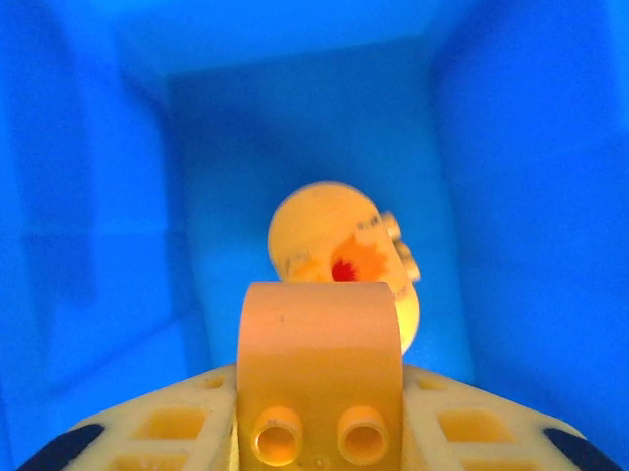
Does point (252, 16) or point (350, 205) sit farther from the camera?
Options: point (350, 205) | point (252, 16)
point (252, 16)
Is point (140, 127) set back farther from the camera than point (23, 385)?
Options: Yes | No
Yes
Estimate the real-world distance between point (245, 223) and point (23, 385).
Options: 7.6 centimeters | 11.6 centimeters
11.6 centimeters
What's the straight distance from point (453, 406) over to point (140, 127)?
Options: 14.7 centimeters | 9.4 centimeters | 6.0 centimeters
14.7 centimeters
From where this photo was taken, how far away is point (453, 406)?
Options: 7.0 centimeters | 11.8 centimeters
7.0 centimeters
